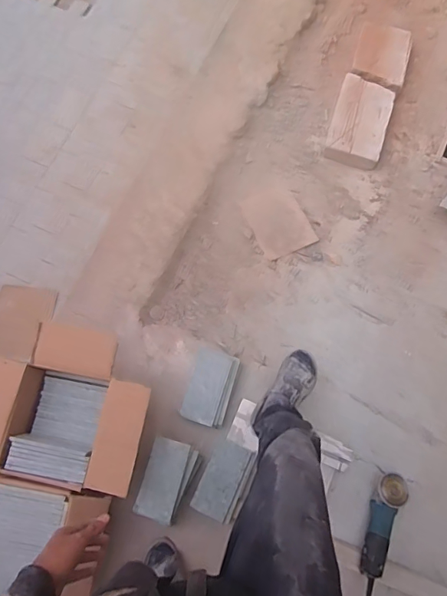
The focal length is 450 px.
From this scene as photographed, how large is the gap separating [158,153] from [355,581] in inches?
58.06

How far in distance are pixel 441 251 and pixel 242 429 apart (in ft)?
3.096

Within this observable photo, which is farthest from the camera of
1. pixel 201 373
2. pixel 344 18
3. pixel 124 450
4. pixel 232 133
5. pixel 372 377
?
pixel 344 18

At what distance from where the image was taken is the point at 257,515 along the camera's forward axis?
0.674 meters

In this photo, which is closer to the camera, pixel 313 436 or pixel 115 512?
pixel 313 436

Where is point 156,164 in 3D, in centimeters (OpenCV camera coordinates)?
(-23.7, -46.9, 157.0)

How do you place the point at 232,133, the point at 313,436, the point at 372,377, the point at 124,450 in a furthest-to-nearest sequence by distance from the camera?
the point at 232,133 > the point at 372,377 > the point at 124,450 > the point at 313,436

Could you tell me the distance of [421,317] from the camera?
153.5cm

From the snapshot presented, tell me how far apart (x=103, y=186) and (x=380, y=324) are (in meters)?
1.148

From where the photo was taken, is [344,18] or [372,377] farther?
[344,18]

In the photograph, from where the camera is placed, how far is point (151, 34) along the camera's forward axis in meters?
2.012

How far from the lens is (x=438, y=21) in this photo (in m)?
1.916

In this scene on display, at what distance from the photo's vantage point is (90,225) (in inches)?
66.44

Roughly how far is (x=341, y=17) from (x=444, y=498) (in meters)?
1.878

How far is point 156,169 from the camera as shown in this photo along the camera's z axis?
5.139 ft

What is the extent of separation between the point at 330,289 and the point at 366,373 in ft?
1.007

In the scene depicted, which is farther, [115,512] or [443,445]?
[443,445]

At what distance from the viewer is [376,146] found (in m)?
1.677

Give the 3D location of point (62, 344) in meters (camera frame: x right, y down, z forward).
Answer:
(-0.430, 0.125, 1.202)

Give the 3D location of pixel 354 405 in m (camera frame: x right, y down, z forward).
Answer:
(0.426, 0.349, 1.467)

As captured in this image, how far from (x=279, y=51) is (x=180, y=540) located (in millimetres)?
1781

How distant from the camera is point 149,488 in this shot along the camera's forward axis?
122.0cm

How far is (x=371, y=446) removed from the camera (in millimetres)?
1413
